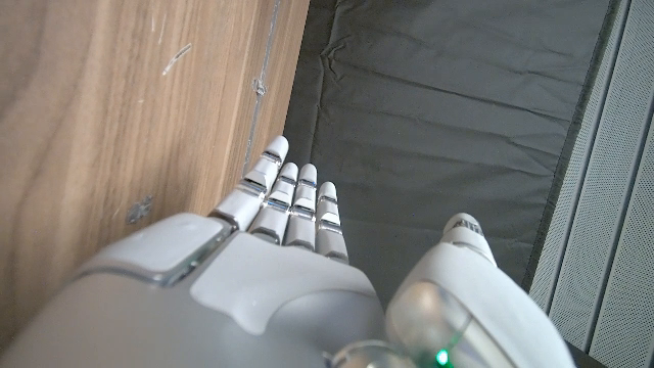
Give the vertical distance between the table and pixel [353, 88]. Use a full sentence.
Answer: Measured up from the table, pixel [353, 88] is at 0.165 m.
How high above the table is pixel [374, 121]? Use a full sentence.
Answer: Relative to the table, the height of pixel [374, 121] is 0.242 m.
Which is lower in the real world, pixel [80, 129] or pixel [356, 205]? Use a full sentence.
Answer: The one that's lower is pixel [80, 129].
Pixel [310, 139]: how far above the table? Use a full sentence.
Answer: Measured up from the table, pixel [310, 139] is at 0.077 m.
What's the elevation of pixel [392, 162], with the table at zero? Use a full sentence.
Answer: Measured up from the table, pixel [392, 162] is at 0.320 m.
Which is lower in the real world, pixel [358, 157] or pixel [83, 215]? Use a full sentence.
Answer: The one that's lower is pixel [83, 215].
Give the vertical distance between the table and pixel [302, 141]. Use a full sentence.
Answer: Relative to the table, the height of pixel [302, 141] is 0.058 m.
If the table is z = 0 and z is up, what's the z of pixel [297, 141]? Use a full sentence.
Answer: Relative to the table, the height of pixel [297, 141] is 0.044 m.
